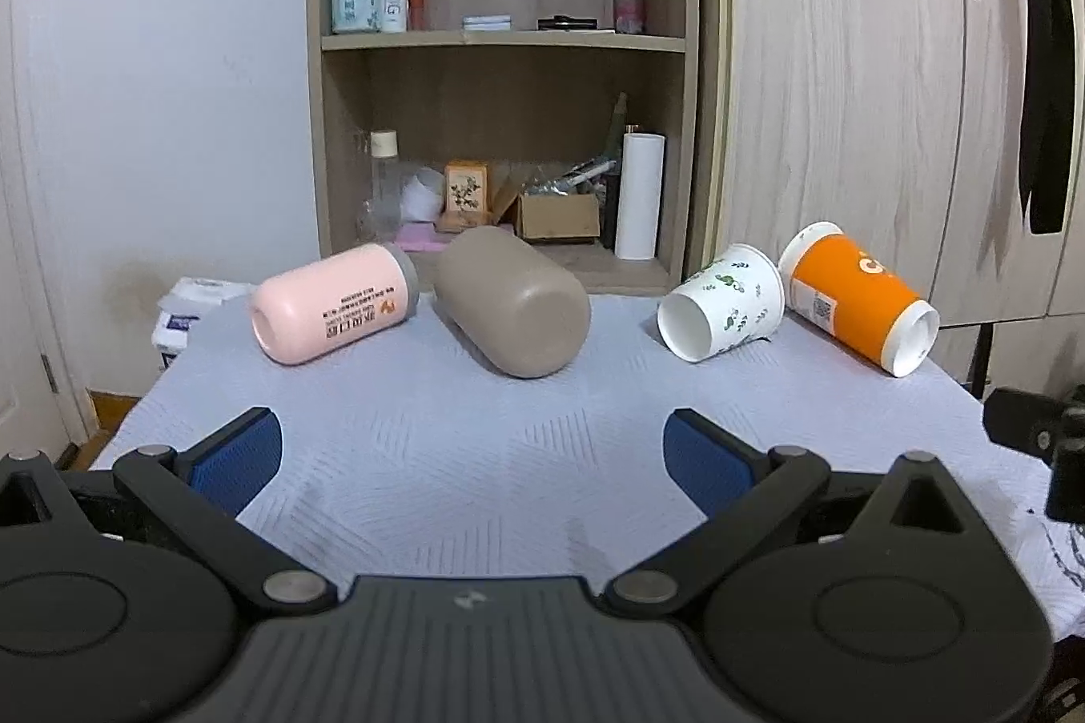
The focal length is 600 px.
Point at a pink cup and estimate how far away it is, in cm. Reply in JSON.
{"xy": [331, 315], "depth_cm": 38.0}
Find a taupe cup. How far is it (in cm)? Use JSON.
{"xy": [516, 313], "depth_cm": 35.1}
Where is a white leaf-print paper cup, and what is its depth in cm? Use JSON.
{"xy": [724, 313], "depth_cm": 37.3}
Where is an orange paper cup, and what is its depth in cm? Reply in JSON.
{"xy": [852, 297], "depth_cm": 38.5}
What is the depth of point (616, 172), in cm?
91.4
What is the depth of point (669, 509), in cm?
26.0
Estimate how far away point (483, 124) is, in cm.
98.6
